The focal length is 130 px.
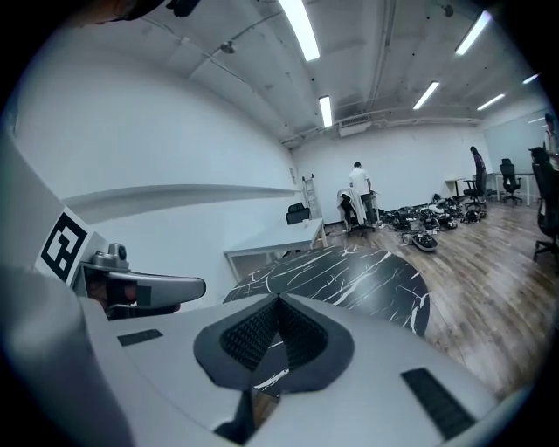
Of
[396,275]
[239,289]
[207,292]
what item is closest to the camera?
[396,275]

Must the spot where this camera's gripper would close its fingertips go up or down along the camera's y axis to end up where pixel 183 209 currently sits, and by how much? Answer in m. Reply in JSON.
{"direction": "up", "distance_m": 0.205}

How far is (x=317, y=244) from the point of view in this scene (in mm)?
2764

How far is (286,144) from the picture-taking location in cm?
388.7

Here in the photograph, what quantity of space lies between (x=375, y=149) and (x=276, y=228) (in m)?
4.101

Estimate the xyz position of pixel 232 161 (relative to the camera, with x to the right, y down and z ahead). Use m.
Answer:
(-0.639, -0.853, 1.590)

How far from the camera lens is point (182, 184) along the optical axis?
0.943 m

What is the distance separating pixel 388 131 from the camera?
297.3 centimetres

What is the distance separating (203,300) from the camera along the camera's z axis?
1.027 m

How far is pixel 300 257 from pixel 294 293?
1.135 feet

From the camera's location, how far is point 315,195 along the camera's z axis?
431.9 centimetres

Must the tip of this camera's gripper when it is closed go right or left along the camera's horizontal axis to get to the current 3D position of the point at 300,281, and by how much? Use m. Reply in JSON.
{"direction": "right", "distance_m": 0.088}

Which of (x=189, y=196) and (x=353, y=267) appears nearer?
(x=353, y=267)

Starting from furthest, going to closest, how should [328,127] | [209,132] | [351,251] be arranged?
[328,127], [209,132], [351,251]

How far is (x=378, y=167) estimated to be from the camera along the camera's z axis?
132.67 inches

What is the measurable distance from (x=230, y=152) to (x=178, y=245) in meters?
1.319

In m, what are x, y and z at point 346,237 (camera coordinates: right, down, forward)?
(1.493, 0.267, 2.835)

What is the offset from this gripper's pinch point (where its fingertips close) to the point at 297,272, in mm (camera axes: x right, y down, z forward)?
(87, 179, 514)

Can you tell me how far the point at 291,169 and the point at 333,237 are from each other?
94.19 inches

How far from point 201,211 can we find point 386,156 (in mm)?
4969

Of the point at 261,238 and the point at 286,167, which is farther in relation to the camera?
the point at 286,167

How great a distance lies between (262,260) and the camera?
78.96 inches

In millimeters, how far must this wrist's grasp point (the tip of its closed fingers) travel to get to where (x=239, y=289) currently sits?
581

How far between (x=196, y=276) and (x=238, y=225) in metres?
0.819

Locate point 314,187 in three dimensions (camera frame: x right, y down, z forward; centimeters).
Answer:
(114.6, -129.2, 429.9)

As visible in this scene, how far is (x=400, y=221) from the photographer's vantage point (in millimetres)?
2387
